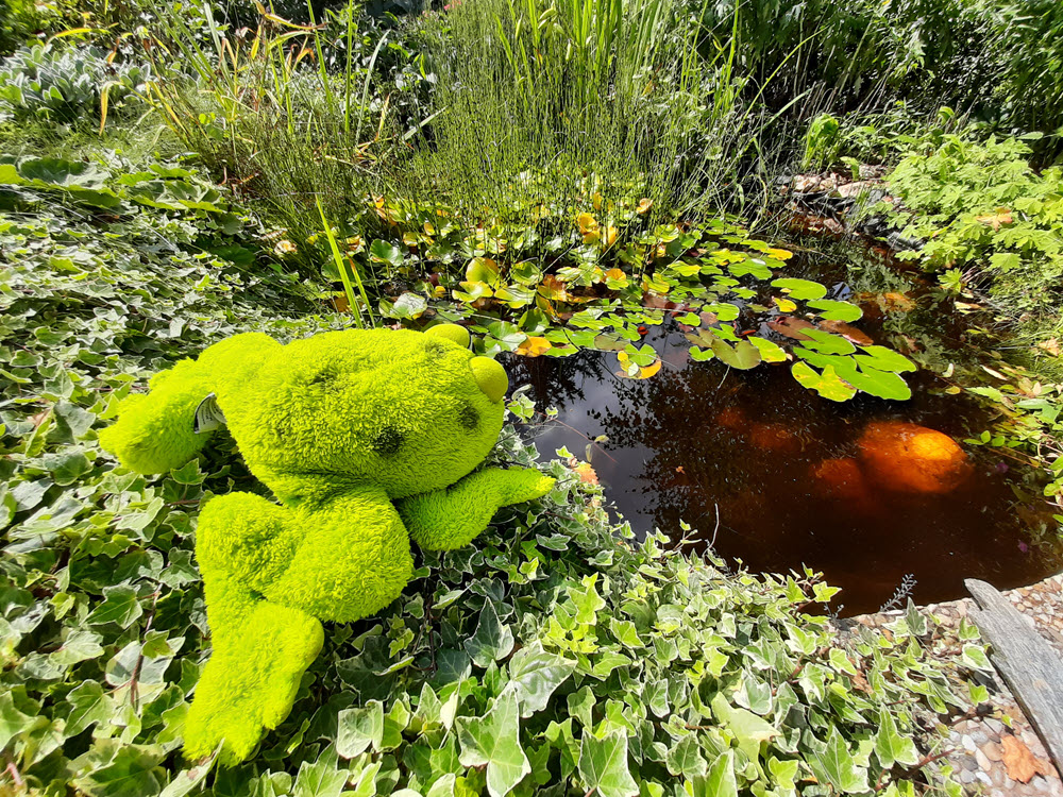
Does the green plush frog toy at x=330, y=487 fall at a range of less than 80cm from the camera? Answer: Yep.
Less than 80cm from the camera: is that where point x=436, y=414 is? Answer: Yep.
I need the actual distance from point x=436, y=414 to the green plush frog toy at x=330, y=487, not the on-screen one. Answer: They're about 9.7cm apart.
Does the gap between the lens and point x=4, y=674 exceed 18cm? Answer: Yep.
